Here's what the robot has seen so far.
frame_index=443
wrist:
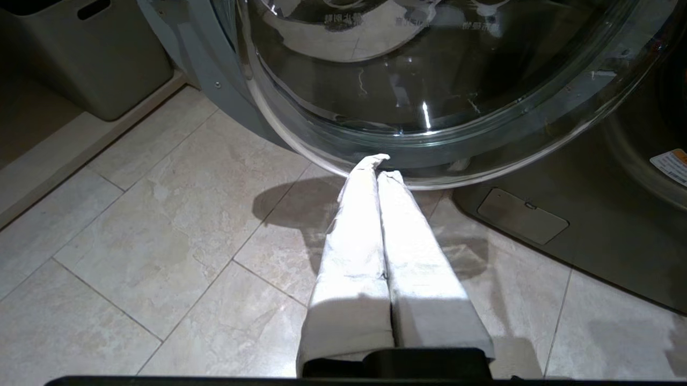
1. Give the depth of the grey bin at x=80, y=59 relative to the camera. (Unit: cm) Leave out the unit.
75.6
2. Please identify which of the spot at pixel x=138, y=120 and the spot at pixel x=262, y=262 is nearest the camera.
spot at pixel x=262, y=262
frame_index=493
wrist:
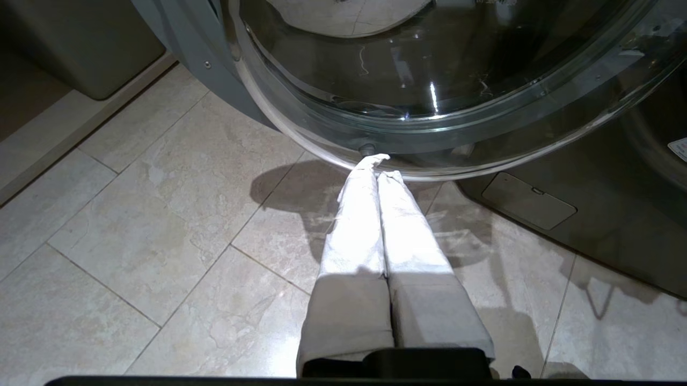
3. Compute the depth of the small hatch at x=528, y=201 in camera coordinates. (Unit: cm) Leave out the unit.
71.5
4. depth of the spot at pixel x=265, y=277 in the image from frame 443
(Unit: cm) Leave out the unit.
75.5
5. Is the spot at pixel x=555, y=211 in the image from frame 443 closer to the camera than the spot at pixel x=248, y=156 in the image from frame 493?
Yes.
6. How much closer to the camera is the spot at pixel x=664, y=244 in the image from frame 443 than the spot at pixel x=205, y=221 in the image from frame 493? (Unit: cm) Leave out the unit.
17.2
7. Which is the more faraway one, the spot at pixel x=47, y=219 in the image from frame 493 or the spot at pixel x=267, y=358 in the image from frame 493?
spot at pixel x=47, y=219 in the image from frame 493
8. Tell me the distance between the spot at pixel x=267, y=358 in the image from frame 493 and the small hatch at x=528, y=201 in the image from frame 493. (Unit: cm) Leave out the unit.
59.9
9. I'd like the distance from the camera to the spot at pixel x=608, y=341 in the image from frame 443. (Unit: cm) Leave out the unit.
70.3
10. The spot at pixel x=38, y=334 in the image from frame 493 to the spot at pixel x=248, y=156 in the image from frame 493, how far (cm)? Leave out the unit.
54.2
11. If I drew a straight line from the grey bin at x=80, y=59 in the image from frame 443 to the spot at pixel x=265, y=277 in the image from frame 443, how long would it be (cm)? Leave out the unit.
61.3
